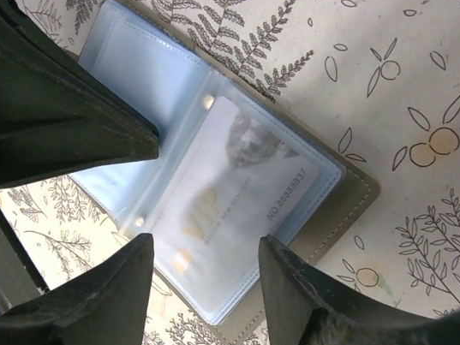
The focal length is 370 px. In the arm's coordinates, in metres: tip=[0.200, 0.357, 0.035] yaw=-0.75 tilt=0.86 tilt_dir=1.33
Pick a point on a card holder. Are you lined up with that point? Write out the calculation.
Card holder: at (235, 185)
Going straight down, the gripper lands at: (230, 231)
Gap right in the image ≈ 0.001 m
Gap up in the image ≈ 0.020 m
Image right, in the arm's axes = (cos(yaw), sin(yaw)) = (cos(-0.75), sin(-0.75)) = (0.732, -0.682)
Image up, in the arm's axes = (-sin(yaw), cos(yaw)) = (0.682, 0.732)
Move = gap right × image right + gap up × image up = 0.001 × (0.732, -0.682) + 0.020 × (0.682, 0.732) = (0.014, 0.014) m
New position = tip + move = (0.200, 0.357) + (0.014, 0.014) = (0.214, 0.371) m
Distance to move = √(0.014² + 0.014²) = 0.01980 m
Lined up (within 0.02 m)? 0.01980 < 0.02, so yes
